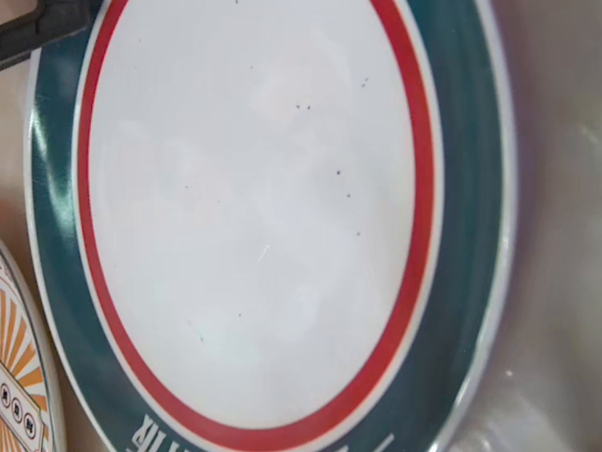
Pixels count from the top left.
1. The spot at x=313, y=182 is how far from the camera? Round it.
5 inches
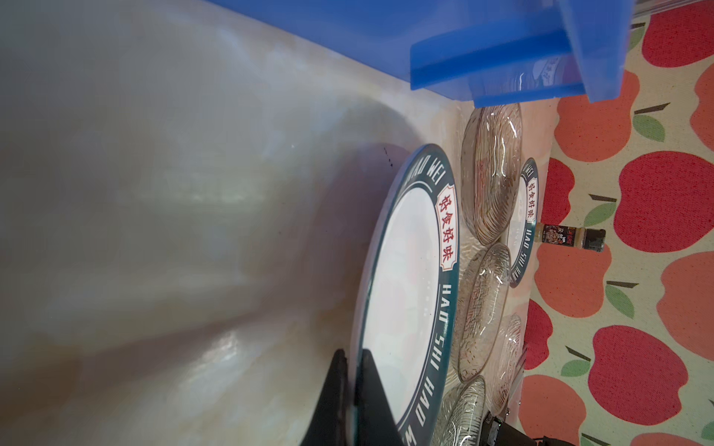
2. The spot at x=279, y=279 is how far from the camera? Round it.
4 inches
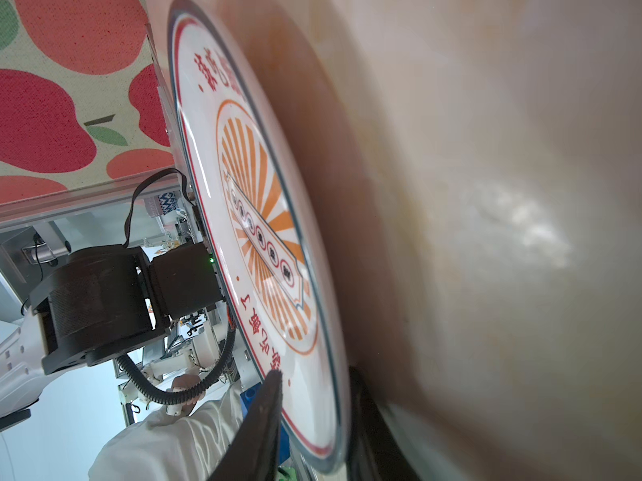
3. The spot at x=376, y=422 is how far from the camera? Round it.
3 inches
